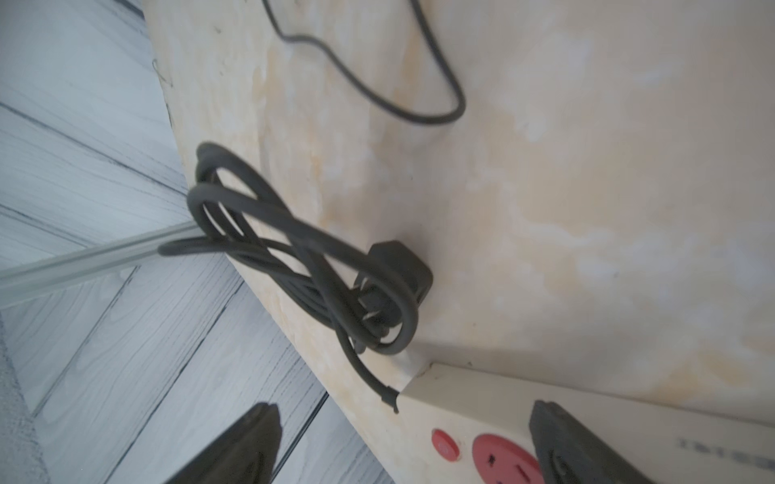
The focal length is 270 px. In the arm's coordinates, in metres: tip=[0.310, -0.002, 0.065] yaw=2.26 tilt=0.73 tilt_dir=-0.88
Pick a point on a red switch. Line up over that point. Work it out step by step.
Red switch: pixel (445, 444)
Going straight down, the gripper lands at: (468, 328)
Gap right in the image ≈ 0.008 m, ignoring height (the point only appears left of the landing spot because of the viewpoint)
Gap up in the image ≈ -0.044 m
Image right, in the arm's axes = (cos(yaw), sin(yaw)) = (cos(2.26), sin(2.26)) = (-0.636, 0.772)
Image up, in the arm's axes = (-sin(yaw), cos(yaw)) = (-0.772, -0.636)
Move = gap right * image right + gap up * image up = 0.008 * (-0.636, 0.772) + (-0.044) * (-0.772, -0.636) = (0.029, 0.034) m
New position = tip + move = (0.310, -0.002) + (0.029, 0.034) = (0.339, 0.032) m
Length of the move = sqrt(0.029^2 + 0.034^2) = 0.045 m
Lined up before moving (within 0.02 m)? 0.045 >= 0.02, so no
